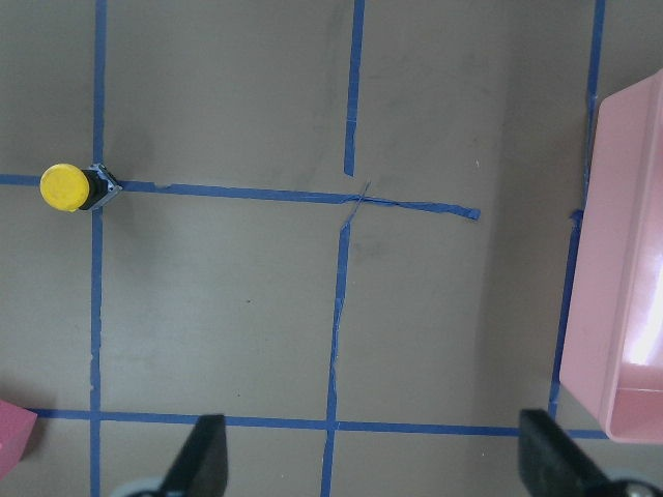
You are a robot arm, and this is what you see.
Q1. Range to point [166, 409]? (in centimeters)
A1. roughly 49.7 centimeters

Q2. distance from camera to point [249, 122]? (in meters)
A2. roughly 0.464 meters

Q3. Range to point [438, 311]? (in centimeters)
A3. roughly 49.6 centimeters

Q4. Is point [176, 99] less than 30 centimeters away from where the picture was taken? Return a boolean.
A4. false

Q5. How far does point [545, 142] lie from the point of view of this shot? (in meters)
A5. roughly 0.479 meters

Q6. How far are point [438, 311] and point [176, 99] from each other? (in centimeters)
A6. roughly 33.2 centimeters

